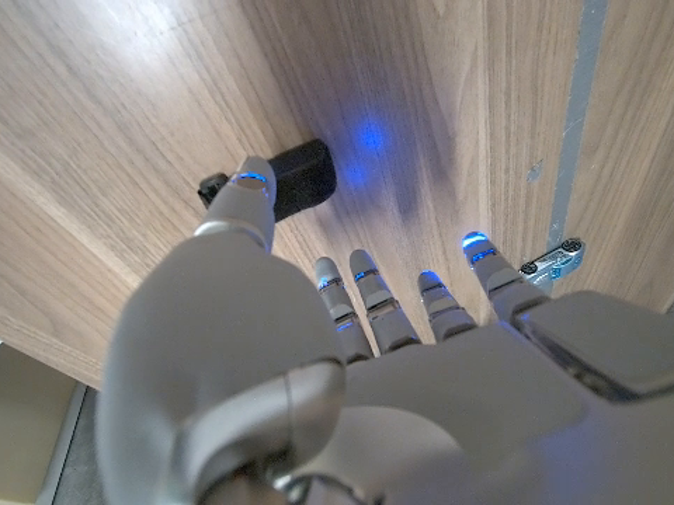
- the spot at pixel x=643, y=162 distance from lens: 313 mm
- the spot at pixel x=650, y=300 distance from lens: 511 mm
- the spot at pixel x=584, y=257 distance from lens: 382 mm
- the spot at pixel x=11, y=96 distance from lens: 149 mm
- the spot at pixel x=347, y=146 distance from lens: 215 mm
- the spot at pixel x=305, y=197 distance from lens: 193 mm
